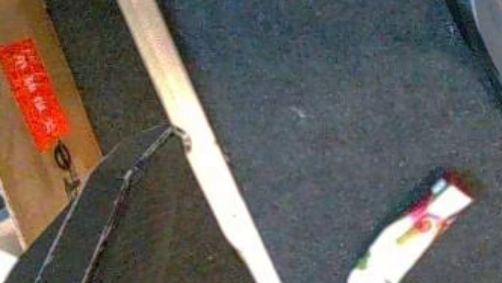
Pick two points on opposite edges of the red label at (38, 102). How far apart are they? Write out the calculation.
Real size ≈ 9.2 cm
Edges: (13, 44), (56, 142)
Size in pixels = √((56 - 13)² + (142 - 44)²) = 107 px
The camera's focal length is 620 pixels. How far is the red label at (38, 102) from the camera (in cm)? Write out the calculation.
Depth = focal length · real size / size in pixels = 620 · 9.2 / 107 = 53.3 cm
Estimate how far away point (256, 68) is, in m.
0.616
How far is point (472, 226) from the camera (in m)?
0.630
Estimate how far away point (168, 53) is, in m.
0.618
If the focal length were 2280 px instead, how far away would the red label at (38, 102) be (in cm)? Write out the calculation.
Depth = focal length · real size / size in pixels = 2280 · 9.2 / 107 = 196.0 cm
